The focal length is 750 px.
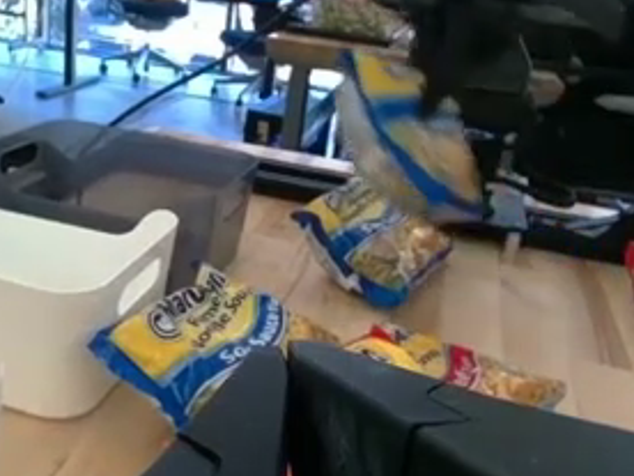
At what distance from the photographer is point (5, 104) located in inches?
149.20

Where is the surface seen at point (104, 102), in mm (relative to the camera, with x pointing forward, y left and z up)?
(4006, 1178, 750)

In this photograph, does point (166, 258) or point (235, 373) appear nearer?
point (235, 373)

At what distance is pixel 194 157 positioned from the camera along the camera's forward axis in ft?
2.21

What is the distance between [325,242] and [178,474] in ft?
1.72

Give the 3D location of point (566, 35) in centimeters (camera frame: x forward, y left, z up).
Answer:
(46.5, -14.5, 11.9)

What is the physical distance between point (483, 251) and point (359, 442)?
0.69m

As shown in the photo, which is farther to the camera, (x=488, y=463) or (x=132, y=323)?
(x=132, y=323)

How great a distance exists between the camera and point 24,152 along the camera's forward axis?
63.1 centimetres

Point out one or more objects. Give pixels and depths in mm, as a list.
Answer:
- table (598, 316): 636 mm

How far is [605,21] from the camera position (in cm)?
45.1

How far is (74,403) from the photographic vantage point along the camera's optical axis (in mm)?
383

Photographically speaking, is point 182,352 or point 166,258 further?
point 166,258

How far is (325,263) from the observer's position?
1.950ft

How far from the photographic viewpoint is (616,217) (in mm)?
785

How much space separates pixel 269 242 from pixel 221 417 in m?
0.60

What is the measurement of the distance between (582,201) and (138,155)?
47.4 centimetres

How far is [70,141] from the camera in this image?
68.8 centimetres
